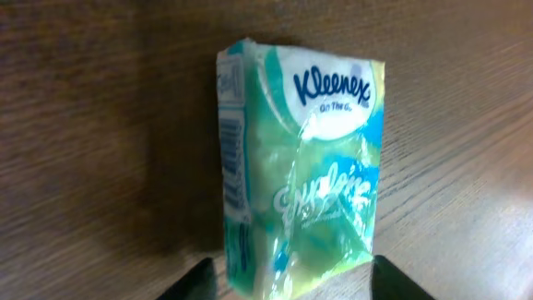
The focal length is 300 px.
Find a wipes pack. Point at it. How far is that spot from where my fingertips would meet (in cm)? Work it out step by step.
Where the fingertips would meet: pixel (292, 272), depth ≈ 9.5 cm
Wipes pack: pixel (300, 95), depth ≈ 7.9 cm
Forward = object depth - fingertip depth = 7.9 - 9.5 = -1.6 cm
Right of the fingertips ≈ 0.2 cm
Down from the fingertips ≈ -5.2 cm
Total distance = √(forward² + right² + down²) = √((-1.6)² + 0.2² + (-5.2)²) = 5.4 cm
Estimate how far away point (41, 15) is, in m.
0.068
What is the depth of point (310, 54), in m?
0.080
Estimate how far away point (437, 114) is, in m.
0.169
